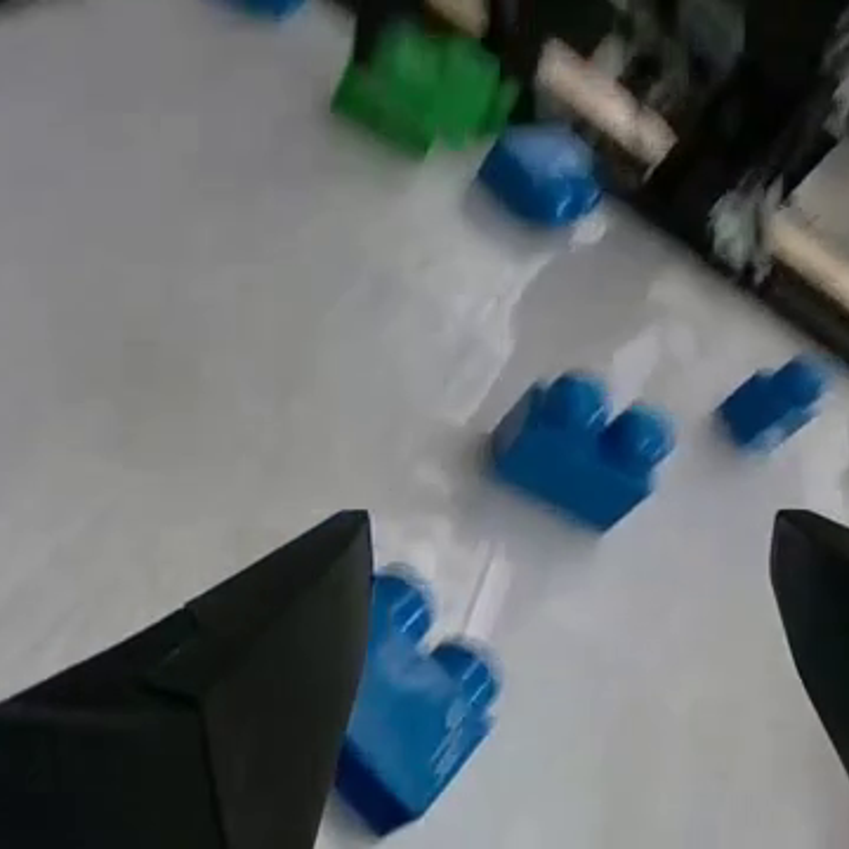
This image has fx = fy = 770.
Determine the physical width of the blue block at (576, 461). Give it in centimeters. Leave out the unit.
Answer: 6.9
how long is the thing, the small blue two-stud plastic brick at (769, 409)
Give it in centimeters. Leave out the unit.
Answer: 6.2
I need to know which of the small blue two-stud plastic brick at (769, 409) and the blue block at (576, 461) is farther from the camera.
Answer: small blue two-stud plastic brick
